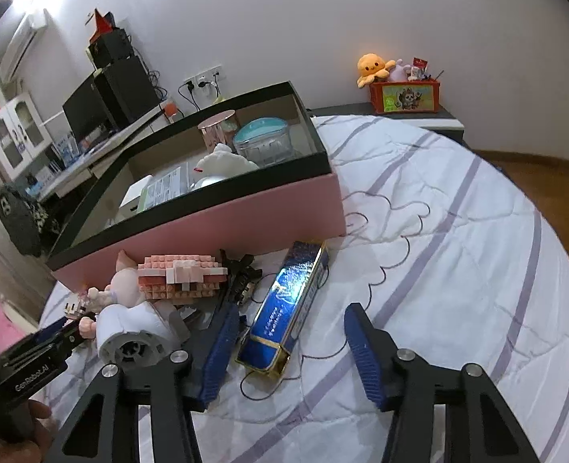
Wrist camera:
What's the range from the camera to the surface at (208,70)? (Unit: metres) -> 1.100 metres, roughly.
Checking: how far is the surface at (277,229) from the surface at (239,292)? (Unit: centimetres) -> My estimate is 4.3 centimetres.
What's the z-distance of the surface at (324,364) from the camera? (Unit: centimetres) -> 10.2 centimetres or so.
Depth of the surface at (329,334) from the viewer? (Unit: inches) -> 4.4 inches.
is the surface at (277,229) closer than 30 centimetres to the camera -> yes
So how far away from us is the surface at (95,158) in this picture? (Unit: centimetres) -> It's about 92.5 centimetres away.
